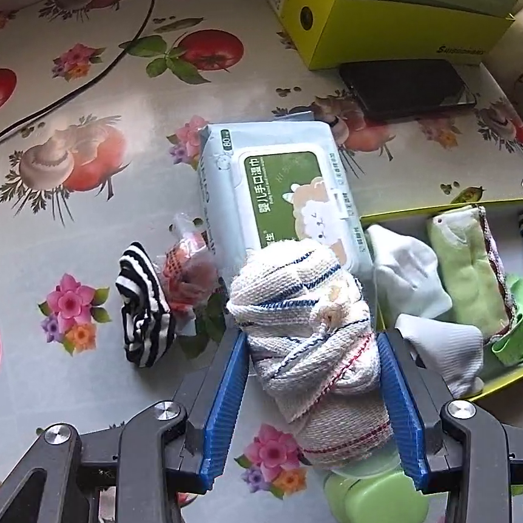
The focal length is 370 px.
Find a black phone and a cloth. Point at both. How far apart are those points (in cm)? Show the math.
Black phone: at (390, 90), depth ≈ 36.3 cm
Cloth: at (303, 312), depth ≈ 11.3 cm
Gap in the image plane ≈ 20.3 cm
Depth gap = 36.3 − 11.3 = 25.0 cm
Total distance = √(gap in the image plane² + depth gap²) = √(20.3² + 25.0²) = 32.2 cm
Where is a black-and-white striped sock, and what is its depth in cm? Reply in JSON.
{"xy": [147, 323], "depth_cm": 20.3}
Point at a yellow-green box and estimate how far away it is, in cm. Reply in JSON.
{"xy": [333, 30], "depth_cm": 31.0}
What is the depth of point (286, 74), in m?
0.35
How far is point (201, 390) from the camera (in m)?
0.09
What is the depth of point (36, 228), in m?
0.23
